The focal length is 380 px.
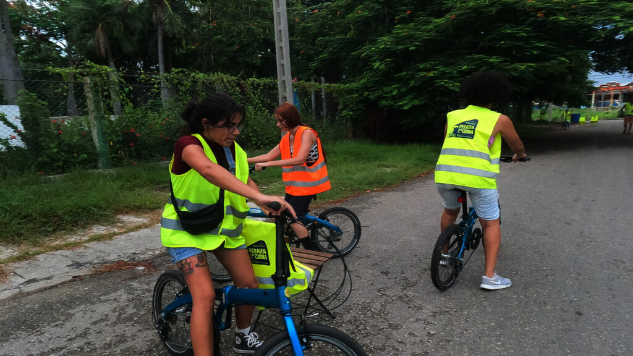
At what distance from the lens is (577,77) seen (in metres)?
16.4

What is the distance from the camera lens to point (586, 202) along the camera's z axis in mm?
6113

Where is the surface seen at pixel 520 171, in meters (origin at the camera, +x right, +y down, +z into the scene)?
(4.98, -0.16, 9.19)

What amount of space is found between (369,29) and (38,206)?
40.9 feet

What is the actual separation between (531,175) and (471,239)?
625 centimetres

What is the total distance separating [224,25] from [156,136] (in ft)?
41.8

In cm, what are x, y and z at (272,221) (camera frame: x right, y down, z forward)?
(-44, 44, 383)

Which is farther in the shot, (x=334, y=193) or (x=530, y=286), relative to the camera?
(x=334, y=193)

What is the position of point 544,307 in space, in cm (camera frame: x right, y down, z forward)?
(181, 103, 299)

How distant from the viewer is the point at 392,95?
12.4 m

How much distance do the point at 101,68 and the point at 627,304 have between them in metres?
8.64

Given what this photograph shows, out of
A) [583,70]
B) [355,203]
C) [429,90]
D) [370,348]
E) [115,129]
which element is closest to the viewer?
[370,348]

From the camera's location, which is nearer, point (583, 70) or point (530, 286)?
point (530, 286)

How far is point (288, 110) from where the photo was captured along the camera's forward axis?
3.60m

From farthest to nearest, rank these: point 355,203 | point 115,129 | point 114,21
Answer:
1. point 114,21
2. point 115,129
3. point 355,203

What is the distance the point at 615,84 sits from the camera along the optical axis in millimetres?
62469

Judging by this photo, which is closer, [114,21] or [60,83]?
[60,83]

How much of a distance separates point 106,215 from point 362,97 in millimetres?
10441

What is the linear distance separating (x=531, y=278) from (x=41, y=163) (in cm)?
785

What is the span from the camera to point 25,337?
2713mm

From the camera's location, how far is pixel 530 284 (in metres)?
3.38

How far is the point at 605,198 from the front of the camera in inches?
250

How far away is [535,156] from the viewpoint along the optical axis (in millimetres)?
12266
